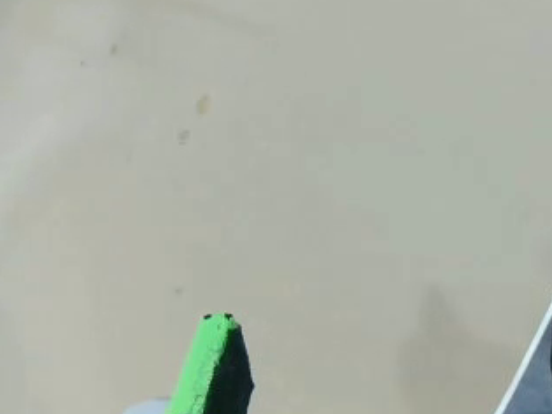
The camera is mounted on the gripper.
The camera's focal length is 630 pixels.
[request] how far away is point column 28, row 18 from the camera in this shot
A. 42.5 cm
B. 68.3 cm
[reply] A
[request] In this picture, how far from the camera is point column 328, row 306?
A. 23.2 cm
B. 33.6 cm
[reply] B
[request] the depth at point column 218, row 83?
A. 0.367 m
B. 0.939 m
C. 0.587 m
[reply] A
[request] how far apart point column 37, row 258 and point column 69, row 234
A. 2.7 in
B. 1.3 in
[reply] B
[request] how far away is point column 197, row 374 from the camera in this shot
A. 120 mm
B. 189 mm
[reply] A
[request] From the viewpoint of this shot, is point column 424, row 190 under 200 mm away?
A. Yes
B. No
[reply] B
